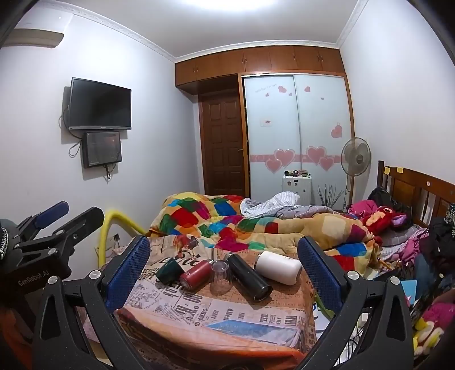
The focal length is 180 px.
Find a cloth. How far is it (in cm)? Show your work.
Position in the image: (250, 208)
Edge pixels: (240, 209), (298, 200)
Apparent size = √((298 − 240)² + (209 − 200)²) = 59 px
True size ≈ 44.7 cm
Depth = focal length × true size / apparent size = 180 × 44.7 / 59 = 136.4 cm
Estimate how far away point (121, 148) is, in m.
1.498
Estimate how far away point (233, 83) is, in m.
2.458
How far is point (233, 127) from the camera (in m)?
2.903
